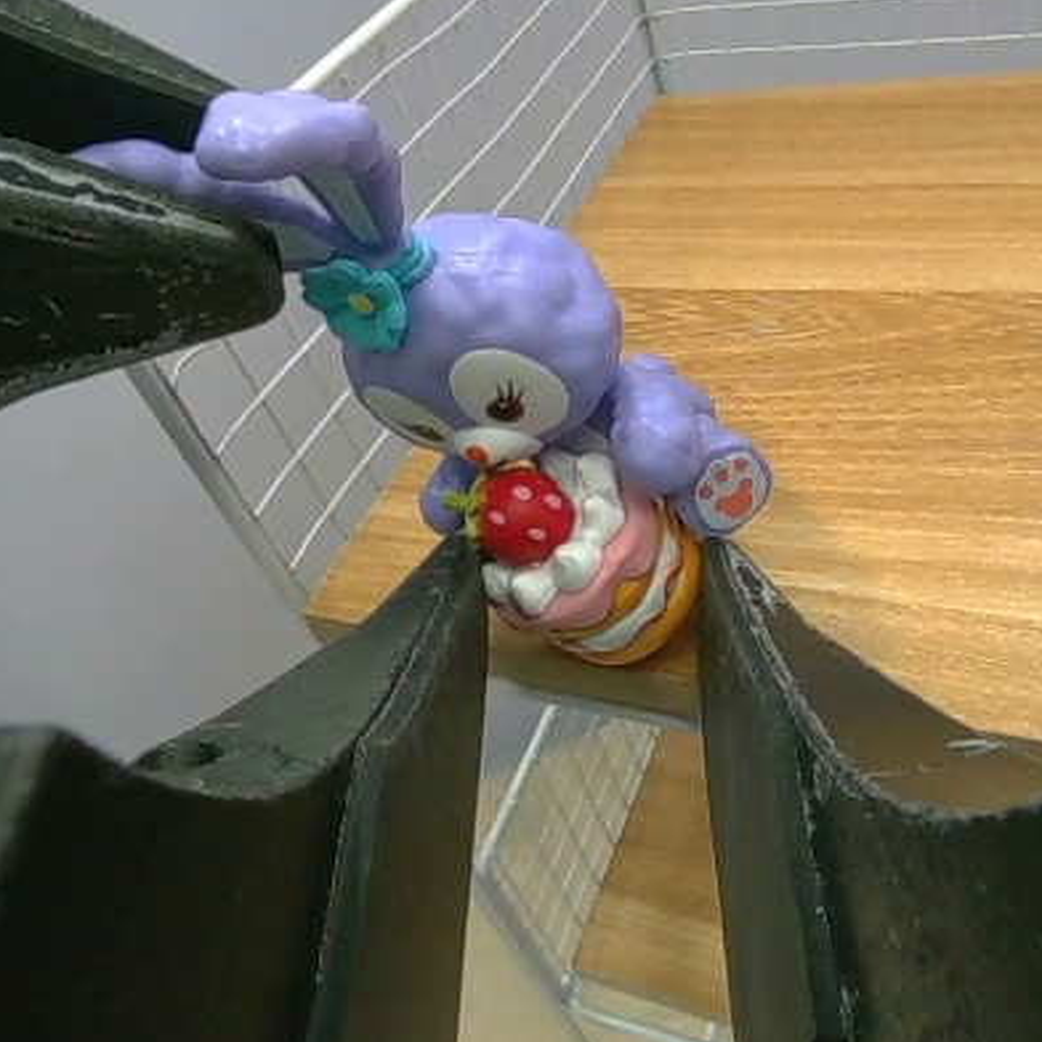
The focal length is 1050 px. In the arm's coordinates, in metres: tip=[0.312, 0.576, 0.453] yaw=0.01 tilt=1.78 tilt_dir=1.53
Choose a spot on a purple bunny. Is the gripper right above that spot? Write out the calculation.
Purple bunny: pixel (479, 322)
Where the gripper would land: (593, 559)
Error right in the picture ≈ -0.002 m
Error up in the picture ≈ -0.005 m, ignoring height (the point only appears above the landing spot because of the viewpoint)
Picture right, in the arm's axes = (cos(yaw), sin(yaw)) = (cos(0.01), sin(0.01)) = (1.000, 0.010)
Picture up, in the arm's axes = (-sin(yaw), cos(yaw)) = (-0.010, 1.000)
Move = error right × picture right + error up × picture up = -0.002 × (1.000, 0.010) + (-0.005) × (-0.010, 1.000) = (-0.002, -0.005) m
New position = tip + move = (0.312, 0.576) + (-0.002, -0.005) = (0.310, 0.571) m
Length of the move = √((-0.002)² + (-0.005)²) = 0.005 m
Lined up (within 0.02 m)? 0.005 < 0.02, so yes
